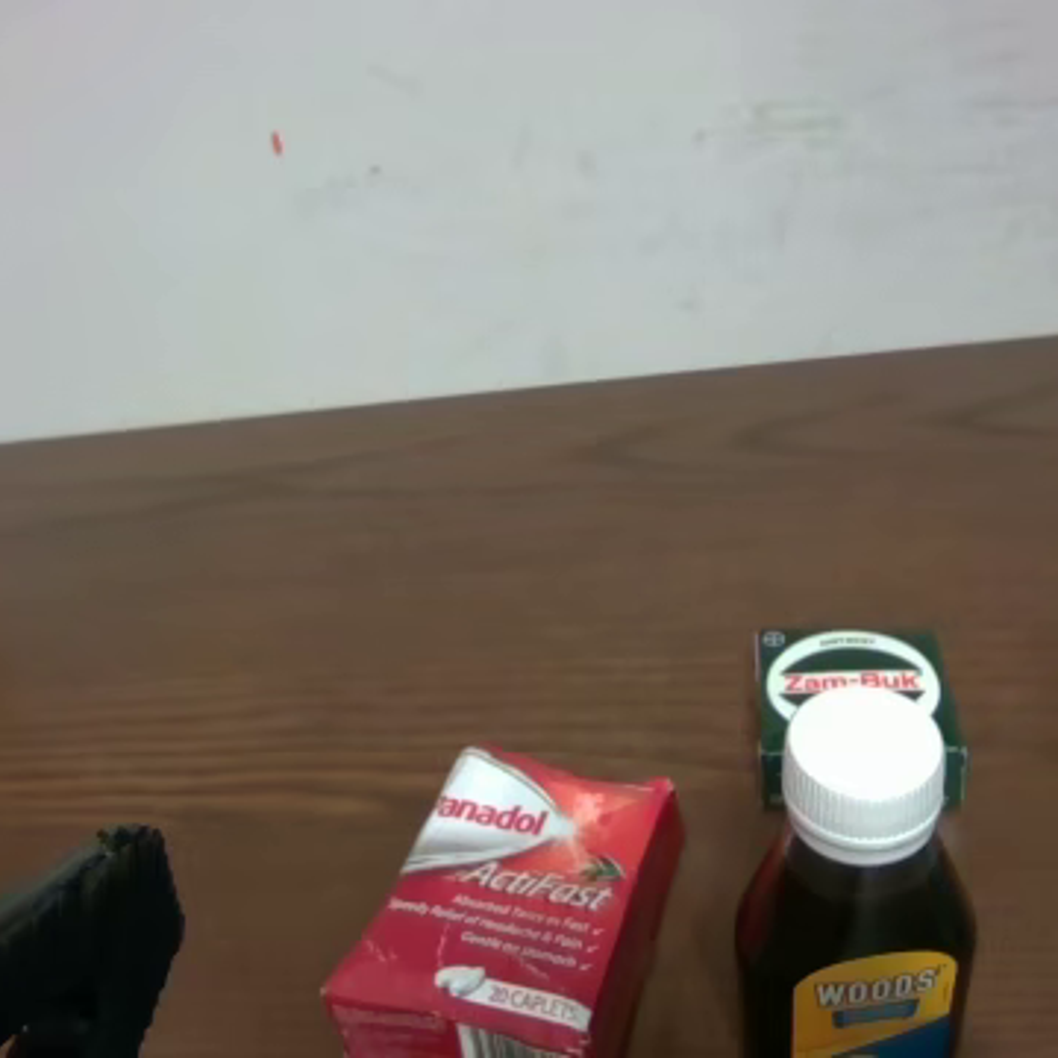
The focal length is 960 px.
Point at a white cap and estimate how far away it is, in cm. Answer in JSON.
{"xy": [862, 777], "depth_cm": 17.5}
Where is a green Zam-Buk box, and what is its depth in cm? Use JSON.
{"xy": [809, 659], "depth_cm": 32.9}
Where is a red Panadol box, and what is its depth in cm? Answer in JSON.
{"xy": [495, 968], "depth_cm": 23.4}
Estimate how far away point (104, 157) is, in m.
0.549
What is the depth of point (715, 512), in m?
0.469
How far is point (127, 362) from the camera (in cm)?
61.8
